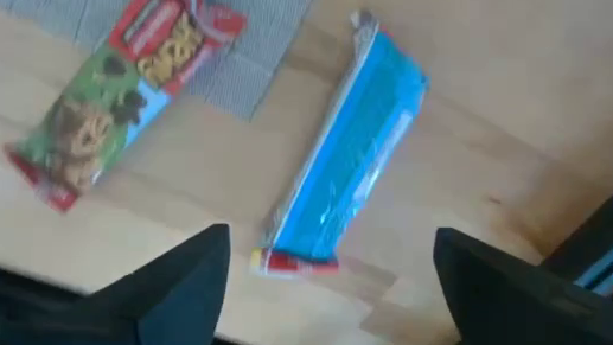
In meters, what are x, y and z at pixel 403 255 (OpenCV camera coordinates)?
(0.051, 0.044, 0.203)

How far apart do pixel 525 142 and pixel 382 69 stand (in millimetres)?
77

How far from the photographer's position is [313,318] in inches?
8.94

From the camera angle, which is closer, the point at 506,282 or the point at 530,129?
the point at 506,282

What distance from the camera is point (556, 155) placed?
0.578ft

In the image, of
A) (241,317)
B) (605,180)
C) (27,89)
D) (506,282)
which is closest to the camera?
(506,282)

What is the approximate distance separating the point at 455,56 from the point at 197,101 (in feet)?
0.346

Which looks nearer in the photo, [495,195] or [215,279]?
[215,279]

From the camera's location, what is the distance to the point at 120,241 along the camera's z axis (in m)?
0.195

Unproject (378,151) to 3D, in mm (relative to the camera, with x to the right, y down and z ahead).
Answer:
(31, -9, 164)

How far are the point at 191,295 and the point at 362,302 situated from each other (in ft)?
0.539

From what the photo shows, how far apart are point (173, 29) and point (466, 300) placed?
0.125 metres

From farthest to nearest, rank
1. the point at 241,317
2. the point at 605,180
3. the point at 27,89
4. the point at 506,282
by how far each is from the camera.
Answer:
the point at 241,317, the point at 605,180, the point at 27,89, the point at 506,282

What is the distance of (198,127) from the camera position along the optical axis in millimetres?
163

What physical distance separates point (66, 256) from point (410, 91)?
0.630 feet

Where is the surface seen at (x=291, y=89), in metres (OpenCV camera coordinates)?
(-0.006, -0.034, 0.156)

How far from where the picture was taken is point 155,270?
7.2 cm

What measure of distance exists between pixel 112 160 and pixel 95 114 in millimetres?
20

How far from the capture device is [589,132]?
171 millimetres

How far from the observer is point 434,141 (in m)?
0.171

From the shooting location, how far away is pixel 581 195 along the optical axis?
7.40 inches

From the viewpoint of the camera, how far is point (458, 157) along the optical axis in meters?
0.175

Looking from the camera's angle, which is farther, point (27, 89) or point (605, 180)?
point (605, 180)
